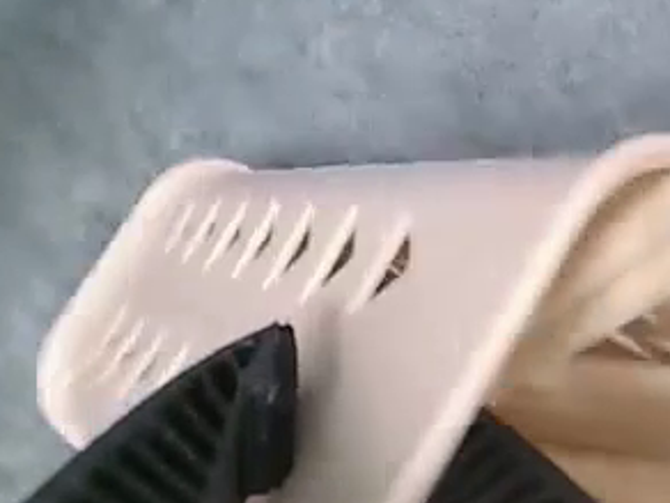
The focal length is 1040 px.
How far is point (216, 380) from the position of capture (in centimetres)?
12.2

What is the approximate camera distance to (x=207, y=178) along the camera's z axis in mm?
271

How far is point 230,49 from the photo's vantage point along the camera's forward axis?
28.8cm

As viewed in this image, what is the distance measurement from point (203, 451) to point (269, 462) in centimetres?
1.1

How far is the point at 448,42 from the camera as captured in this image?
29.3cm

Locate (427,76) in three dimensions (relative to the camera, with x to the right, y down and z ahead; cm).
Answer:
(2.6, -5.0, 29.3)

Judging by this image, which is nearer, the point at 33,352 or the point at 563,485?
the point at 563,485

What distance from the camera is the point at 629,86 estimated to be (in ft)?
0.98

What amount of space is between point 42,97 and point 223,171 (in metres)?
0.06

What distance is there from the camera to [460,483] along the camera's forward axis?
0.11 meters

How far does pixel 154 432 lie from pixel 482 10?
21.2cm

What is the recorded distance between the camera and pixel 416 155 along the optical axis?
293 millimetres

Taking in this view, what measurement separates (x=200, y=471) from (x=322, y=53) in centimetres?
19.9

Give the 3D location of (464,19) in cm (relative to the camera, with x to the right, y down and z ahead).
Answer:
(3.7, -6.6, 29.3)

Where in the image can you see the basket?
(320,260)

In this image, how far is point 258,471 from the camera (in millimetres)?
117
